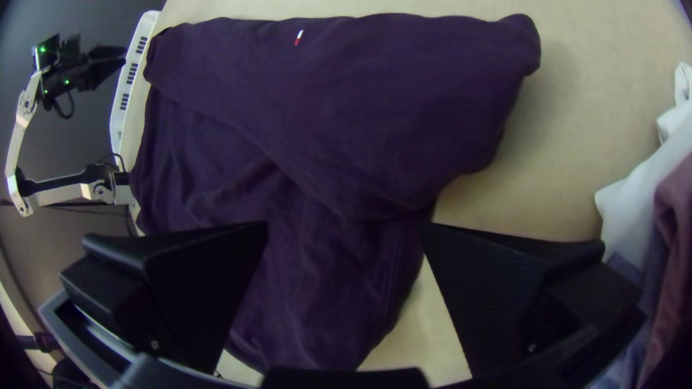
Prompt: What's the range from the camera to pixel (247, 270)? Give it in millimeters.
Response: 85

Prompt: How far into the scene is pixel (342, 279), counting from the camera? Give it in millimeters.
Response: 143

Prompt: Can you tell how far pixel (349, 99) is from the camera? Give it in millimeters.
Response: 108

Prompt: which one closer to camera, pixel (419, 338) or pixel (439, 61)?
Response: pixel (439, 61)

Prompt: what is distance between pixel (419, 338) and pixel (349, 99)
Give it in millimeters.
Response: 161

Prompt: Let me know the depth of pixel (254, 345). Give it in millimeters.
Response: 169

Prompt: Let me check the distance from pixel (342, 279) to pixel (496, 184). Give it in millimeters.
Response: 108

